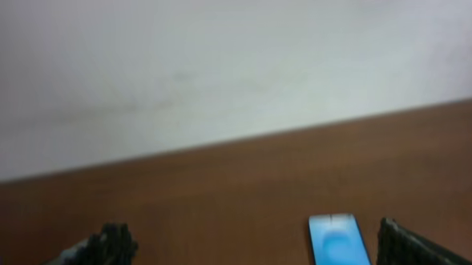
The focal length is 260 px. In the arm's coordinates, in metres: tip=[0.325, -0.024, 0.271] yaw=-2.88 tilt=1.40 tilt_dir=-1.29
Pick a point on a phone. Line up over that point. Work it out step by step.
Phone: pixel (342, 262)
Where the gripper would land: below the image
Error right in the image: about 0.091 m
Error up in the image: about 0.135 m
Image right, in the arm's axes = (cos(yaw), sin(yaw)) = (cos(-2.88), sin(-2.88)) = (-0.966, -0.259)
Image up, in the arm's axes = (-sin(yaw), cos(yaw)) = (0.259, -0.966)
Move = error right * image right + error up * image up = 0.091 * (-0.966, -0.259) + 0.135 * (0.259, -0.966) = (-0.053, -0.154) m
Target = tip + move = (0.325, -0.024) + (-0.053, -0.154) = (0.272, -0.178) m
Distance to move = sqrt((-0.053)^2 + (-0.154)^2) = 0.163 m
Lined up before the move (within 0.02 m)? 0.163 >= 0.02, so no
